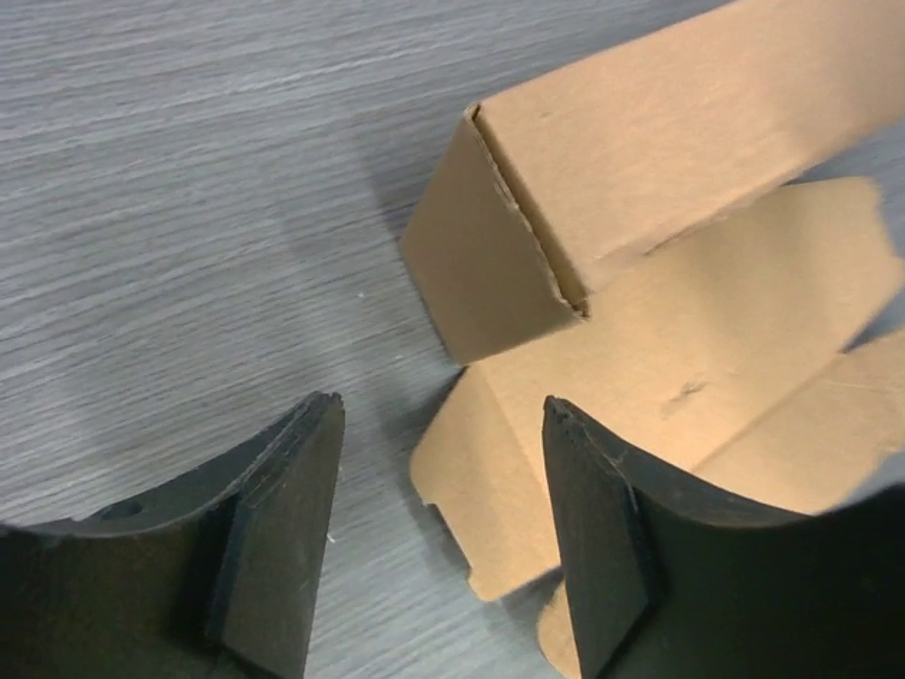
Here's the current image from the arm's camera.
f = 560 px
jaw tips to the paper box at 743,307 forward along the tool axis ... 4 inches
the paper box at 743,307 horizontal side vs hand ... right
